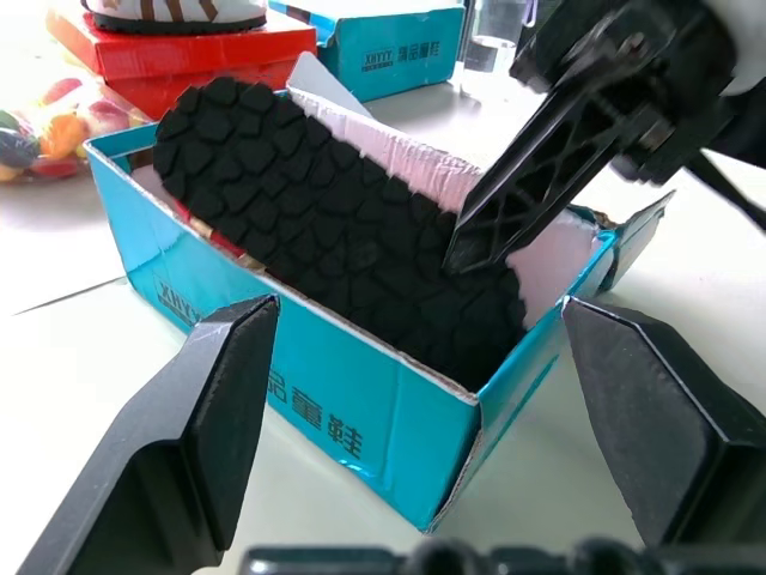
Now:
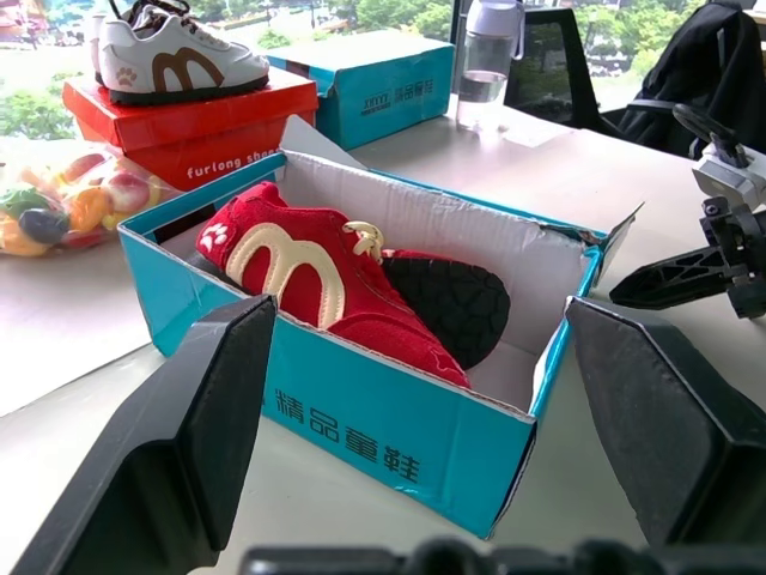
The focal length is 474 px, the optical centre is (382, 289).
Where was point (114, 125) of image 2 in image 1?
[95, 49]
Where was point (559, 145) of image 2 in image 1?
hidden
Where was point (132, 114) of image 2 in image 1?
[116, 40]
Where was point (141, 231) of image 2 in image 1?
[111, 153]
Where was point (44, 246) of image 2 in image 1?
[13, 171]
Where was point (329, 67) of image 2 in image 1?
[331, 16]
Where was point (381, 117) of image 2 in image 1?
[382, 76]
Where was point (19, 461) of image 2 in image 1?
out of view
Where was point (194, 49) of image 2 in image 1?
out of view
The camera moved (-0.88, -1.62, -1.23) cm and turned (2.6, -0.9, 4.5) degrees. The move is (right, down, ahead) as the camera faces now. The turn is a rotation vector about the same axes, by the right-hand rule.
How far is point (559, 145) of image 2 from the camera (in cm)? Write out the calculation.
Same point in image 1: hidden, so can't triangulate
Depth by eye ≈ 62.9 cm
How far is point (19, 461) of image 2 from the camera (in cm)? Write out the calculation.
Same point in image 1: out of view, so can't triangulate
Depth by eye ≈ 22.6 cm
